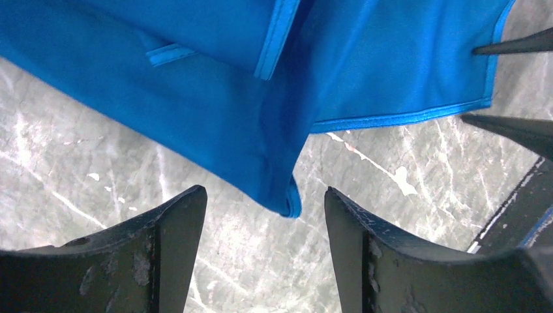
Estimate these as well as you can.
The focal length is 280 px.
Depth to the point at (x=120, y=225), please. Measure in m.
About 0.091 m
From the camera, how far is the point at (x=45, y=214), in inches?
About 6.6 in
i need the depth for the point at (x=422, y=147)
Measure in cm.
About 22.7 cm
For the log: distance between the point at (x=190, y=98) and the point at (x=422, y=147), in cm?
About 18.2 cm
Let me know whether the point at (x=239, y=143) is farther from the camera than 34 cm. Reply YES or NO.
NO
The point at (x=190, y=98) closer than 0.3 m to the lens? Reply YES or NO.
YES
